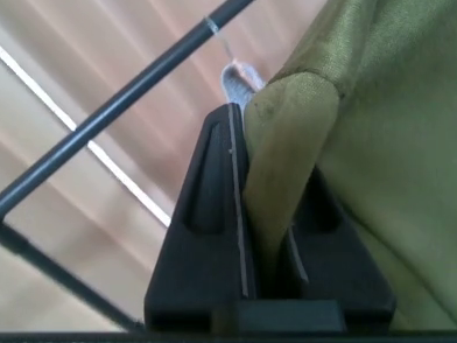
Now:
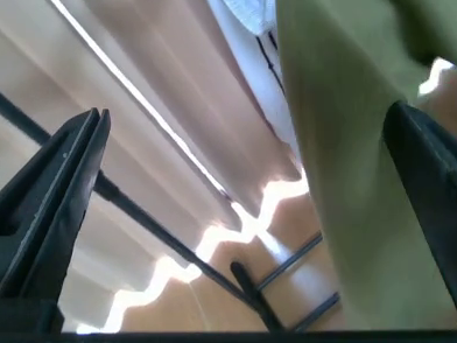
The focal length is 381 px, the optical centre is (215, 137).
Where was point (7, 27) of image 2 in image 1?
[68, 190]
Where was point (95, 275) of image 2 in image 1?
out of view
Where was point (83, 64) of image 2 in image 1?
[132, 214]
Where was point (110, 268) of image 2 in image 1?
out of view
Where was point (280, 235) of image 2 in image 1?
out of view
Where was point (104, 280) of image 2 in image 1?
out of view
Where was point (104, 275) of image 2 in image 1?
out of view
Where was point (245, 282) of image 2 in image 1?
out of view
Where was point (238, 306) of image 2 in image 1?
out of view
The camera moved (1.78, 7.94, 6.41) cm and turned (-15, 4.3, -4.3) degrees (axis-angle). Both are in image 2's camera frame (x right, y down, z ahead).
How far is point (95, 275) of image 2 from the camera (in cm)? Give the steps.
Same point in image 1: out of view, so can't triangulate
Estimated depth ≈ 119.3 cm
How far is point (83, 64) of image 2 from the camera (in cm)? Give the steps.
Same point in image 1: (132, 214)
Lens distortion: small
Corrected for the turn = (132, 214) rotated by (15, -4.3, 4.3) degrees = (101, 106)
Parallax in y = 106 - 64 = 42 px
Pixels from centre = 106 - 137 = -31 px
Depth = (focal length * move down - pixels from centre * move ahead) / parallax = (381 * 7.94 - (-31) * 6.41) / 42 = (3025.14 - (-198.71)) / 42 = 3223.85 / 42 = 76.8 cm
